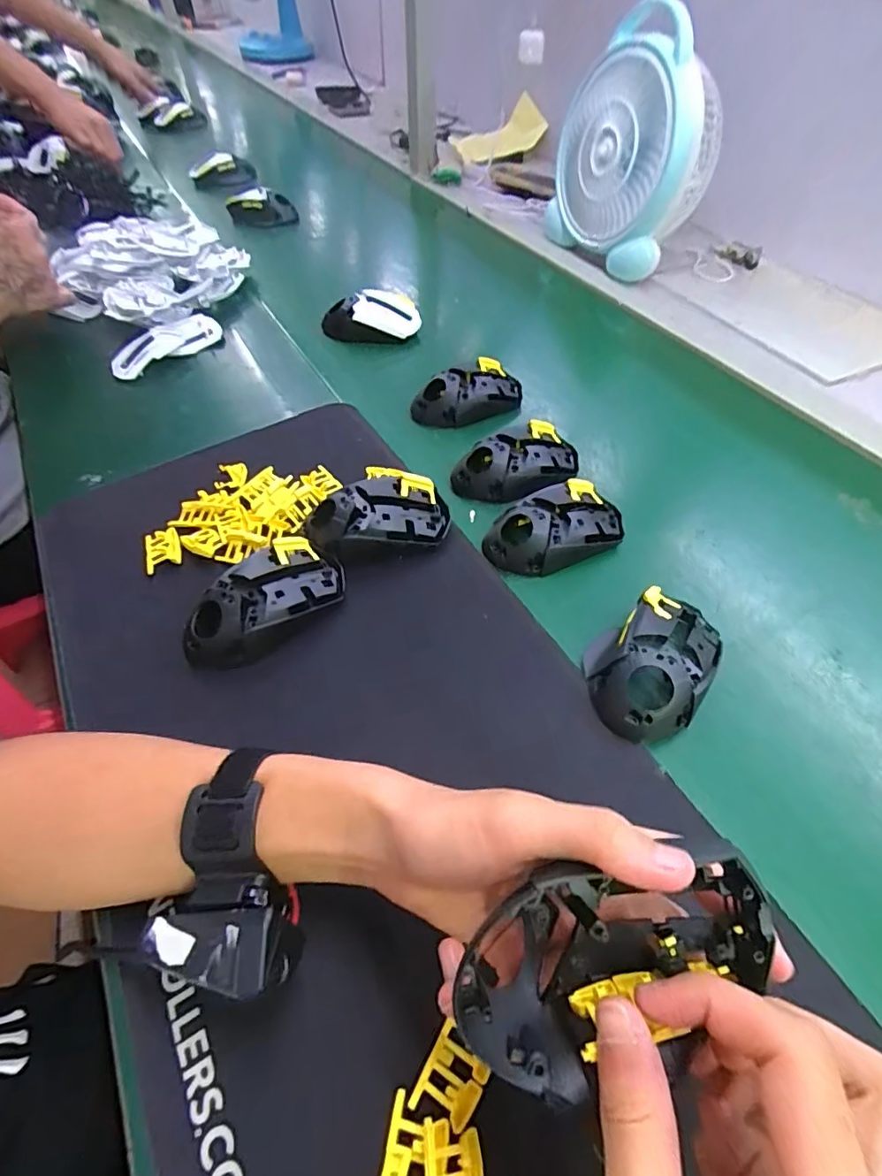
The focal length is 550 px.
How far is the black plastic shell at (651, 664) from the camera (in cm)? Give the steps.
Endpoints: (704, 617), (604, 725)
Physical size ≈ 9.7 cm
Apparent size = √((704 − 604)² + (725 − 617)²) = 147 px
Depth = focal length × physical size ÷ apparent size = 550 × 9.7 ÷ 147 = 36.3 cm
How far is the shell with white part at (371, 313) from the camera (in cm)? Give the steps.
Endpoints: (321, 320), (421, 324)
Physical size ≈ 12.1 cm
Apparent size = √((421 − 321)² + (324 − 320)²) = 100 px
Depth = focal length × physical size ÷ apparent size = 550 × 12.1 ÷ 100 = 66.5 cm
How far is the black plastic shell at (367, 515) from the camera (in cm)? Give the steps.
Endpoints: (304, 524), (450, 519)
Physical size ≈ 11.4 cm
Apparent size = √((450 − 304)² + (524 − 519)²) = 146 px
Depth = focal length × physical size ÷ apparent size = 550 × 11.4 ÷ 146 = 42.9 cm
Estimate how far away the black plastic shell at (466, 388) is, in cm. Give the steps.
Endpoints: (410, 416), (520, 383)
Physical size ≈ 11.9 cm
Apparent size = √((520 − 410)² + (416 − 383)²) = 115 px
Depth = focal length × physical size ÷ apparent size = 550 × 11.9 ÷ 115 = 56.9 cm
